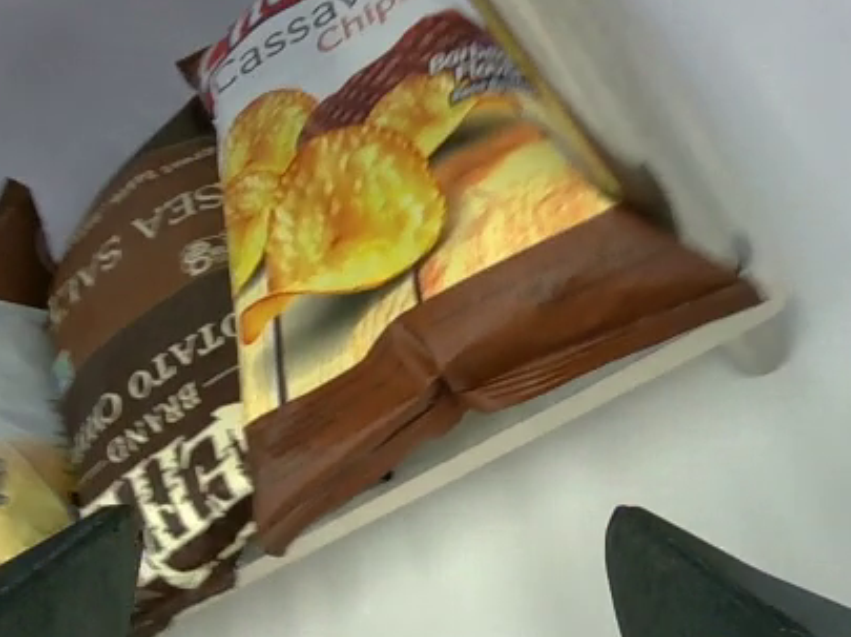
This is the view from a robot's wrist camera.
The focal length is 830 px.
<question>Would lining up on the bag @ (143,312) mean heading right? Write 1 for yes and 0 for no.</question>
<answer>0</answer>
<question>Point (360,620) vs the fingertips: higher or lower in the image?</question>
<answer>lower</answer>
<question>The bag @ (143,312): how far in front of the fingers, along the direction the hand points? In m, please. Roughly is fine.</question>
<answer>0.19 m</answer>
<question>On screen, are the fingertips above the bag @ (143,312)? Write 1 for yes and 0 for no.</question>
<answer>0</answer>
